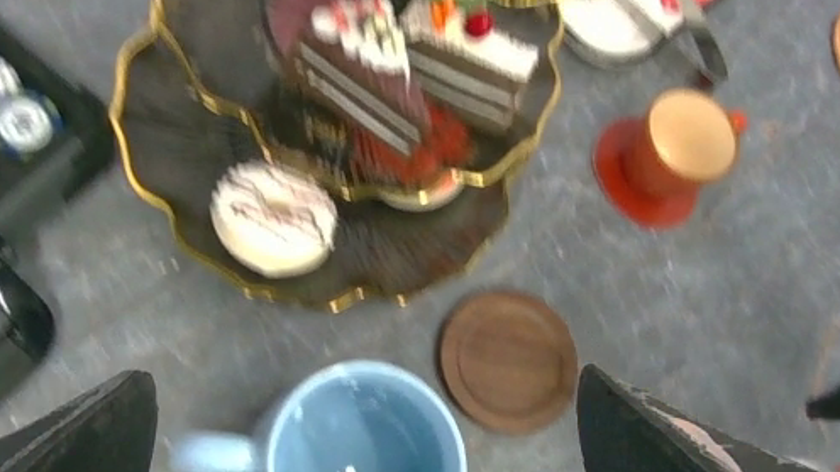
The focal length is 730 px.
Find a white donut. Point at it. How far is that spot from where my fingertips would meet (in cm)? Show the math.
Where the fingertips would meet: at (362, 386), depth ≈ 14.9 cm
White donut: at (273, 212), depth ≈ 40.3 cm
Forward = object depth − fingertip depth = 40.3 − 14.9 = 25.4 cm
Right of the fingertips ≈ -5.2 cm
Down from the fingertips ≈ -6.4 cm
Total distance = √(forward² + right² + down²) = √(25.4² + (-5.2)² + (-6.4)²) = 26.7 cm
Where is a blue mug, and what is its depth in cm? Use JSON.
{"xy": [348, 466], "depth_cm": 39.7}
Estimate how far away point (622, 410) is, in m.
0.122
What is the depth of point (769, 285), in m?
0.507
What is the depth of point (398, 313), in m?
0.448
